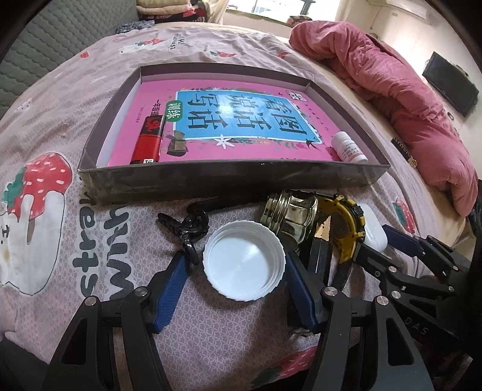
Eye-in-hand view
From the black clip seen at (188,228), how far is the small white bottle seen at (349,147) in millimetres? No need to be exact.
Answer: approx. 181 millimeters
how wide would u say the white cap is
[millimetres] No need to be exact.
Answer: approx. 49 millimeters
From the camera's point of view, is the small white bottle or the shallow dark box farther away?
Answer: the small white bottle
